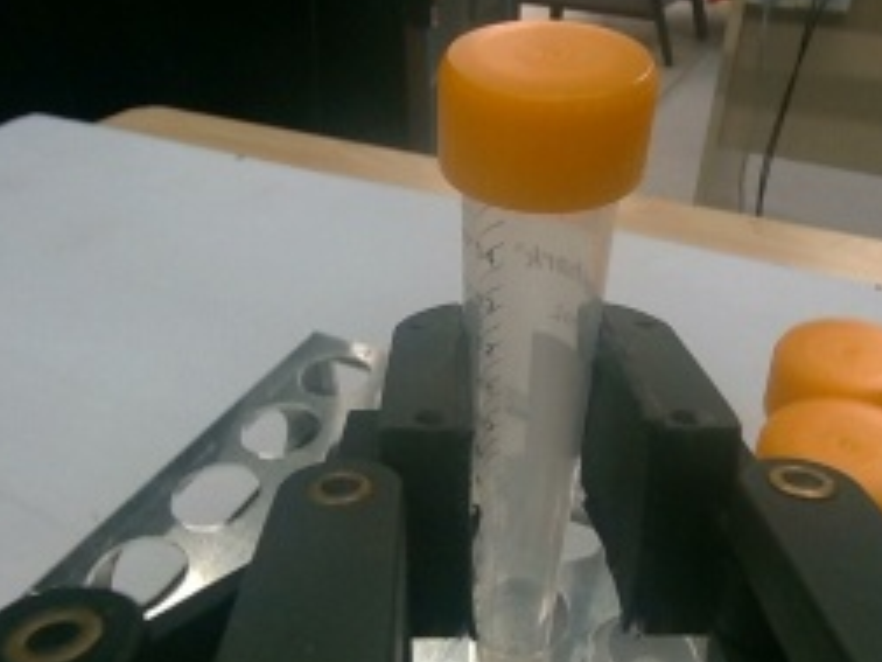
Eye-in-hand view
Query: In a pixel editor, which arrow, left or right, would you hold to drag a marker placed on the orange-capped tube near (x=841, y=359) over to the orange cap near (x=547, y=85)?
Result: left
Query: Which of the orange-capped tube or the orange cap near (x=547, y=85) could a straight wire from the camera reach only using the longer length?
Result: the orange-capped tube
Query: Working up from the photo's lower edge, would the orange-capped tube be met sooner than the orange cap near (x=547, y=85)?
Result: yes
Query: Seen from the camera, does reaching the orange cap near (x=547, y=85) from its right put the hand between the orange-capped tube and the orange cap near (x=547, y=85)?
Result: yes
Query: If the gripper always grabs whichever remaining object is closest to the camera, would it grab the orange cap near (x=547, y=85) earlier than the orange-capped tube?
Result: yes
